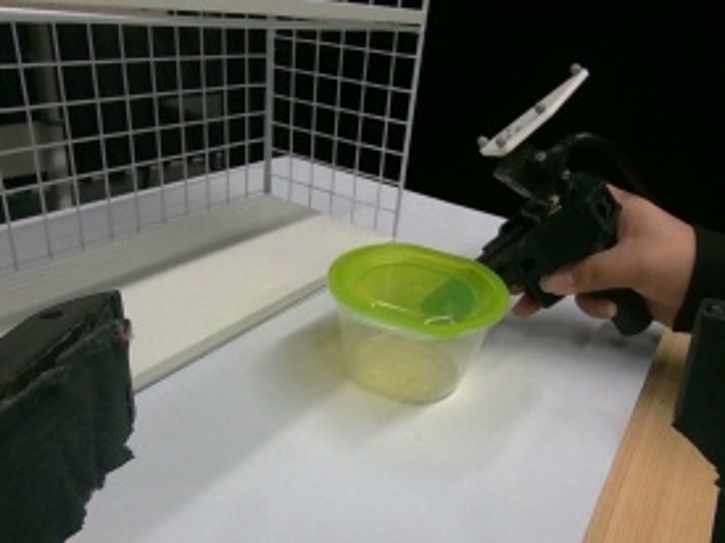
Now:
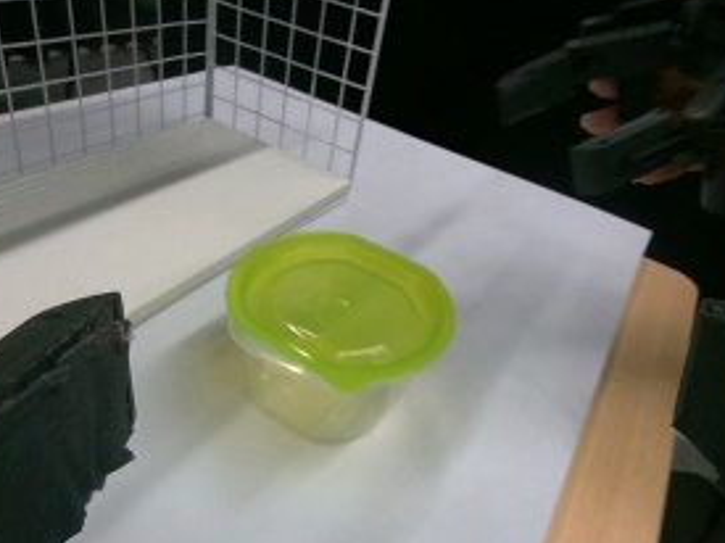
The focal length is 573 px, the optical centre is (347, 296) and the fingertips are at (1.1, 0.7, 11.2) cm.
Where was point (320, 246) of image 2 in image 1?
[388, 254]
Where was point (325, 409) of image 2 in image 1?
[411, 379]
